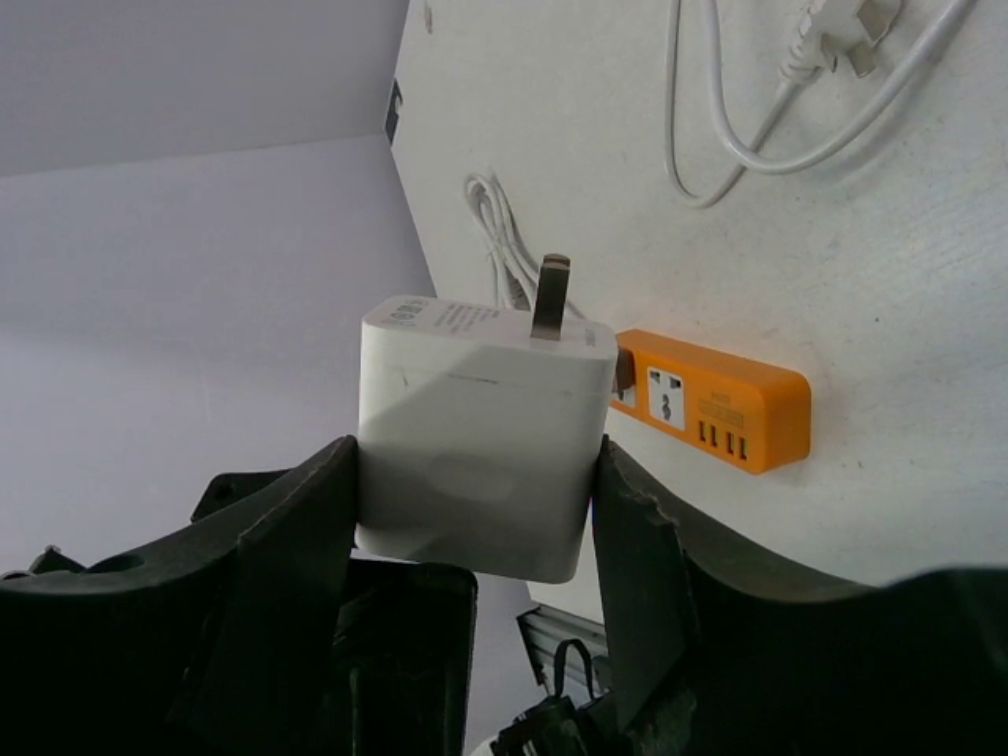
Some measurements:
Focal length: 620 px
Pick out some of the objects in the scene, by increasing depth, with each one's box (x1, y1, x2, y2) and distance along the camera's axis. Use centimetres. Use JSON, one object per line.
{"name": "white power cable", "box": [665, 0, 800, 209], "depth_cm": 27.7}
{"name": "orange power strip", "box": [611, 329, 811, 474], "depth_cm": 30.8}
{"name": "white power cable", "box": [465, 173, 584, 318], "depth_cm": 60.3}

